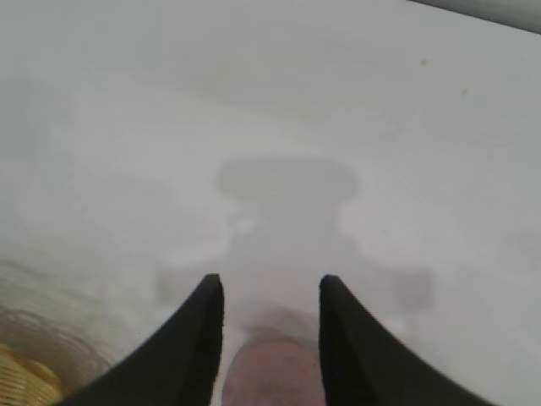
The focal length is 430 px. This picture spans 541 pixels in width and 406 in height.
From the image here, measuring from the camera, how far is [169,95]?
299 mm

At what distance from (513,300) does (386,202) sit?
0.100m

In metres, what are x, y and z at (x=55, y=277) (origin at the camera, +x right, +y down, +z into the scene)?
(-0.145, 0.055, 0.291)

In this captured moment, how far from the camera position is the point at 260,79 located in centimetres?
29.7

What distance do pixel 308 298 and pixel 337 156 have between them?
0.312 ft

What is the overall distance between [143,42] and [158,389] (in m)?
0.281

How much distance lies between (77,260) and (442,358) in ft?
0.803

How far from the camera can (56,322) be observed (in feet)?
0.940

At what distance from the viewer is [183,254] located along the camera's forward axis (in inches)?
11.30

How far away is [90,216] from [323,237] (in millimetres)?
157

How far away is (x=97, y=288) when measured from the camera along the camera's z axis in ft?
0.945

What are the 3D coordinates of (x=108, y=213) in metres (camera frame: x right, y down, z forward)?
(-0.110, 0.013, 0.292)

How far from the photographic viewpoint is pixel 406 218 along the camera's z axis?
0.934ft

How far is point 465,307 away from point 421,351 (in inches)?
1.56

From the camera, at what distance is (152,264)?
28.7cm

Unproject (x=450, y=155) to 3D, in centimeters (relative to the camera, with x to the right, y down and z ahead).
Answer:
(11.6, -2.5, 28.7)

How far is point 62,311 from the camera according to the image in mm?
288

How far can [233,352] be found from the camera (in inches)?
11.03
